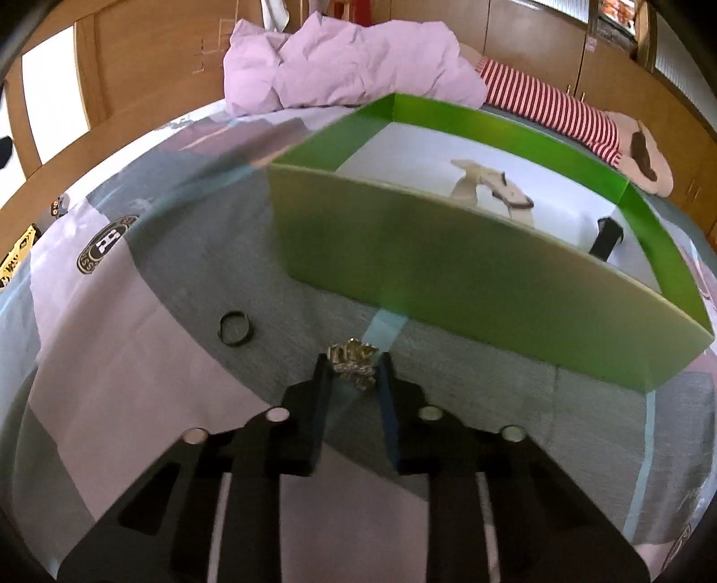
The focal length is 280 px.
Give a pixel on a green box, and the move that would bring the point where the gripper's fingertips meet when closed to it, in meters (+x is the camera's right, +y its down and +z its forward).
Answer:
[448,251], offset (0.035, -0.052, -0.028)

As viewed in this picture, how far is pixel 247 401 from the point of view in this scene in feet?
0.364

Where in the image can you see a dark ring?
(235,334)

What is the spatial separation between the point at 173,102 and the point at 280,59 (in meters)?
0.221

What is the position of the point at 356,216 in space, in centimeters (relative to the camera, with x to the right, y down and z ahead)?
(0.1, -3.0, 10.7)

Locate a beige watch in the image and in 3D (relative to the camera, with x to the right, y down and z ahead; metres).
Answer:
[489,184], at (0.077, -0.061, 0.135)

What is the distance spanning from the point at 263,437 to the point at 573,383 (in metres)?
0.157

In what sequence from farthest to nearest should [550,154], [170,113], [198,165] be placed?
1. [170,113]
2. [198,165]
3. [550,154]

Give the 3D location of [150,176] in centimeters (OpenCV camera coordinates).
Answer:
(-26.4, -15.0, 26.2)

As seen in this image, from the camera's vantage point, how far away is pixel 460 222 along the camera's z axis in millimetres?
89

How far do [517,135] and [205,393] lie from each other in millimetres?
315

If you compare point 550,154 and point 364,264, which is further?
point 550,154

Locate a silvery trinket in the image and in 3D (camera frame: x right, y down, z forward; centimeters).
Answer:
(352,363), at (-0.1, 3.0, 11.4)

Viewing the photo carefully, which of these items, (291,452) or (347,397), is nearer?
(291,452)

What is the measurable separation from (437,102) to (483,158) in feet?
0.236

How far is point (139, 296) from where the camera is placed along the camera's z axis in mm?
144

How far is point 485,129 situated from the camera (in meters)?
0.211

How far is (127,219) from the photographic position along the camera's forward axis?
202mm

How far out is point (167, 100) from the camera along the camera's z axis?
1.098 ft

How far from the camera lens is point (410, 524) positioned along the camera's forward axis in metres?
0.078

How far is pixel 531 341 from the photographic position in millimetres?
117
